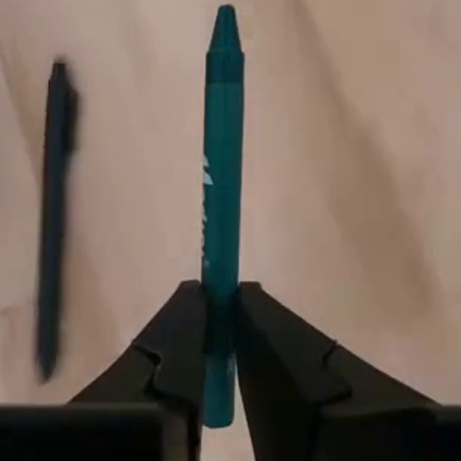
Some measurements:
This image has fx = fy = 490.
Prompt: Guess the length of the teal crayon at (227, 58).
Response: 86 mm

